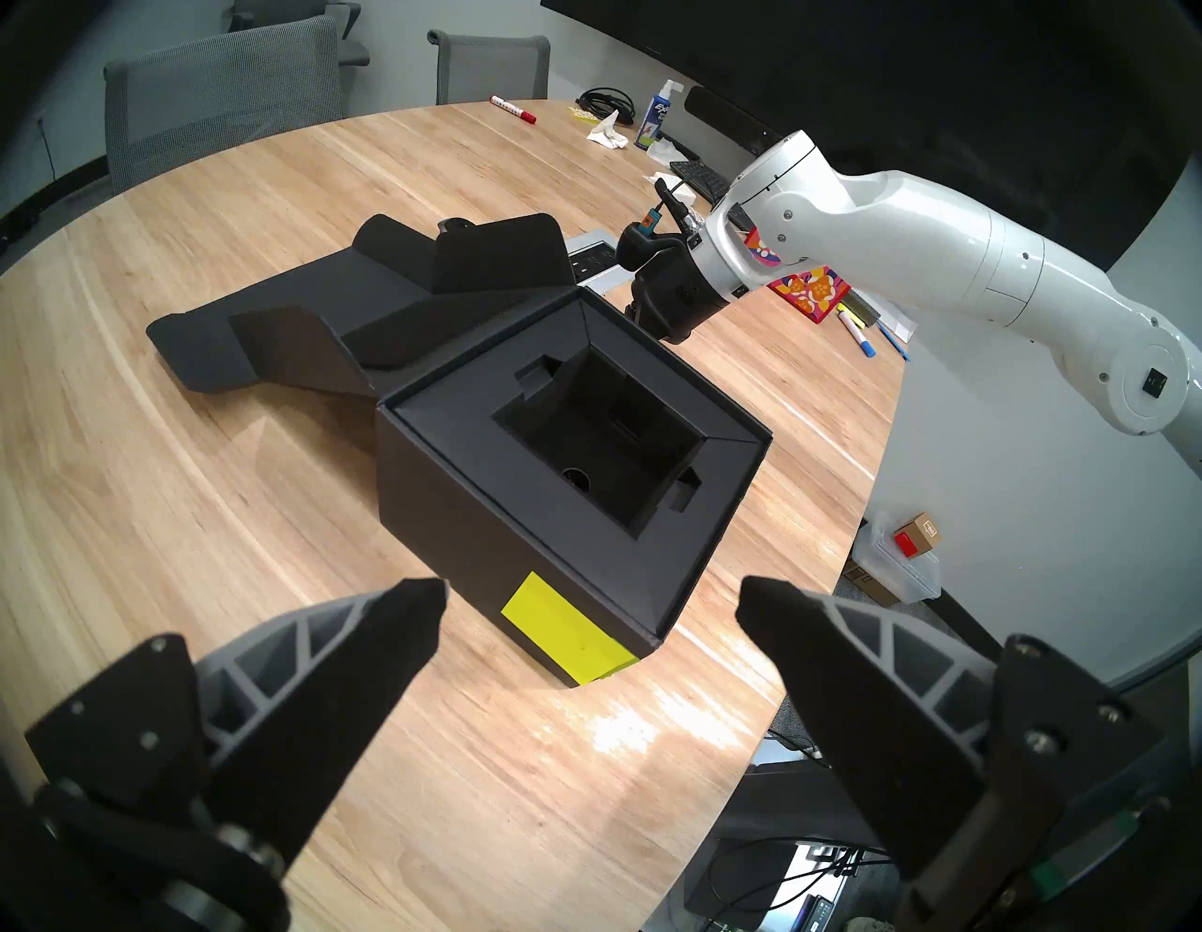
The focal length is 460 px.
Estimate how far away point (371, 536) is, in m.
0.362
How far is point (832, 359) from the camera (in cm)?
85.5
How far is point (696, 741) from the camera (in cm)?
36.6
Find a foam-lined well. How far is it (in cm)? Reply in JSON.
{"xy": [599, 444], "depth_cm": 41.2}
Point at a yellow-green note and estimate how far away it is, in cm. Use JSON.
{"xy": [566, 626], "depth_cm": 28.1}
